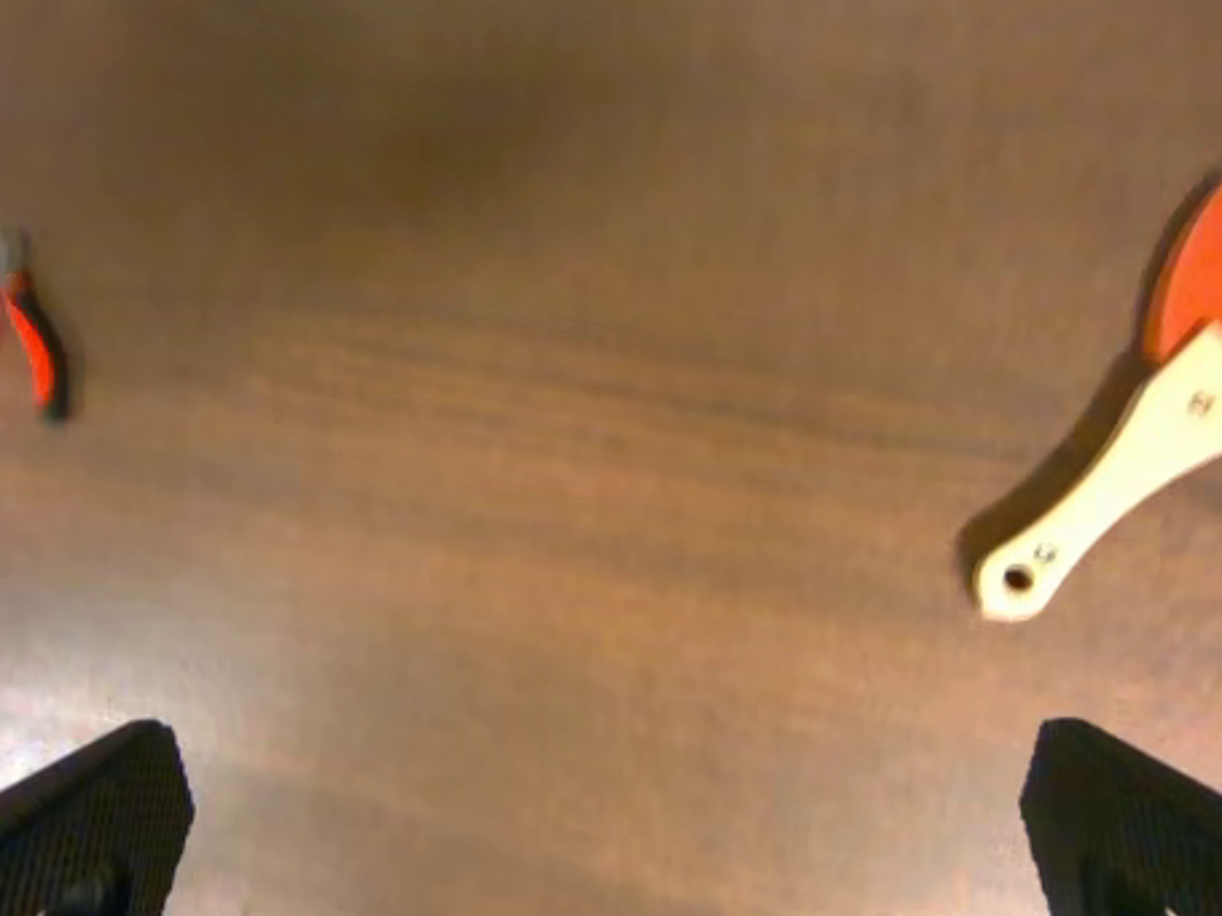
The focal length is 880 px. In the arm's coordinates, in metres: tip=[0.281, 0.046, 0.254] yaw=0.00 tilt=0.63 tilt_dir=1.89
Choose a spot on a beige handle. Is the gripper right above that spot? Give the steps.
Beige handle: at (1207, 396)
Going straight down, the gripper lands at: (741, 638)
Gap right in the picture ≈ 0.167 m
Gap up in the picture ≈ 0.089 m
Picture right, in the arm's axes = (cos(yaw), sin(yaw)) = (cos(0.00), sin(0.00)) = (1.000, 0.000)
Picture up, in the arm's axes = (-sin(yaw), cos(yaw)) = (0.000, 1.000)
Move = gap right · picture right + gap up · picture up = 0.167 · (1.000, 0.000) + 0.089 · (0.000, 1.000) = (0.167, 0.089) m
Target = tip + move = (0.281, 0.046) + (0.167, 0.089) = (0.448, 0.135) m
Length of the move = √(0.167² + 0.089²) = 0.189 m
Lined up (within 0.02 m)? 0.189 ≥ 0.02, so no
